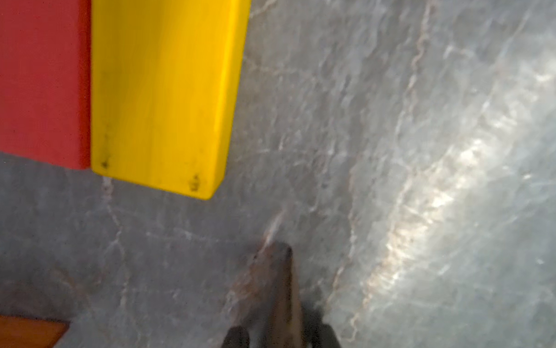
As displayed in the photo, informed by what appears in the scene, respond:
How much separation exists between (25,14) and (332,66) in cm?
6.5

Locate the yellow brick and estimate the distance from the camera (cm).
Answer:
[166, 40], 6.0 cm

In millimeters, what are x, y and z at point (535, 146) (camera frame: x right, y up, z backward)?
(63, 6, -77)

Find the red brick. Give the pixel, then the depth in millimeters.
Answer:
[18,32], 61 millimeters

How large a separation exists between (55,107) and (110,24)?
22 mm

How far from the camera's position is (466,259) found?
0.09 metres

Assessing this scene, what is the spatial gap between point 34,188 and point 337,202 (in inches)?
3.46

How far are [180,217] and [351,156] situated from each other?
5.1 cm

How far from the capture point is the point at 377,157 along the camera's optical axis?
8.0 cm

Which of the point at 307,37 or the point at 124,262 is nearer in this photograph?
the point at 307,37

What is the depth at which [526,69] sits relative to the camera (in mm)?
71

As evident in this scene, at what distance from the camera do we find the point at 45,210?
0.09 meters

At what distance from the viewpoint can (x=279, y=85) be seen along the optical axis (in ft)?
0.25

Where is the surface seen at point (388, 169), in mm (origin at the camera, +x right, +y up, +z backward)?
(29, 1, -81)

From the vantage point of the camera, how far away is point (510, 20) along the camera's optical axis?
68 mm

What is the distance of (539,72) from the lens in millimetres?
71

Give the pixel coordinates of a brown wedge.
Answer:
(280, 302)

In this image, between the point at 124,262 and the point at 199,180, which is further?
the point at 124,262

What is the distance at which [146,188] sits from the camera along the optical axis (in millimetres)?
87
